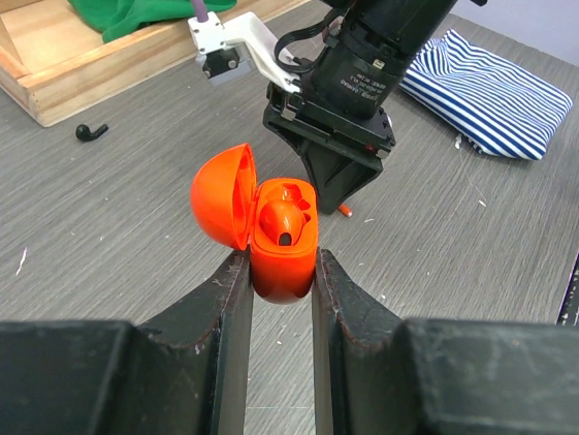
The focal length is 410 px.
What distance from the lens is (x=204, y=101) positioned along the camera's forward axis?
45.1 cm

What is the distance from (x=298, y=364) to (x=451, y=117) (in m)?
0.323

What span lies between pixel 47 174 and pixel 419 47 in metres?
0.335

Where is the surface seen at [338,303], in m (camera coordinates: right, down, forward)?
(0.011, 0.019, 0.092)

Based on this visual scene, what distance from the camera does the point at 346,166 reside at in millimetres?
320

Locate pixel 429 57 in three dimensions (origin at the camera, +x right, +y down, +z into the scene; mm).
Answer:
(171, -196, 490)

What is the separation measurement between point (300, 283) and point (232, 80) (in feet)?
1.335

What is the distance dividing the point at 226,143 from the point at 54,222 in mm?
176

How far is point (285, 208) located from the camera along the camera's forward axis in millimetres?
121

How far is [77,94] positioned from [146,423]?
43.7cm

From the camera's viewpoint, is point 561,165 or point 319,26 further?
point 561,165

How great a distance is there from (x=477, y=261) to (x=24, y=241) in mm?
389

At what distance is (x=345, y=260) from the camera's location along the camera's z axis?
35.0cm

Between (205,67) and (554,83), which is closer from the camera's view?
(205,67)

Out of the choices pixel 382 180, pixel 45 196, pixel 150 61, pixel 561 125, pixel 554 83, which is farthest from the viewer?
pixel 554 83

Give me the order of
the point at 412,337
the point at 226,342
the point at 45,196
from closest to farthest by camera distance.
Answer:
1. the point at 412,337
2. the point at 226,342
3. the point at 45,196

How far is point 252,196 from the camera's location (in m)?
0.132

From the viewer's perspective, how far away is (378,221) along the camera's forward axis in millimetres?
379

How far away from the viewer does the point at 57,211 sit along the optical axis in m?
0.348

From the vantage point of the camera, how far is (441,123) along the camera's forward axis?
47.4cm

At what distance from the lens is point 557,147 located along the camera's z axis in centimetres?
47.2

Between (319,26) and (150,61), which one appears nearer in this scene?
(319,26)

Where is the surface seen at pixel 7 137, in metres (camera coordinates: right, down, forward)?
(-0.277, -0.078, 0.390)
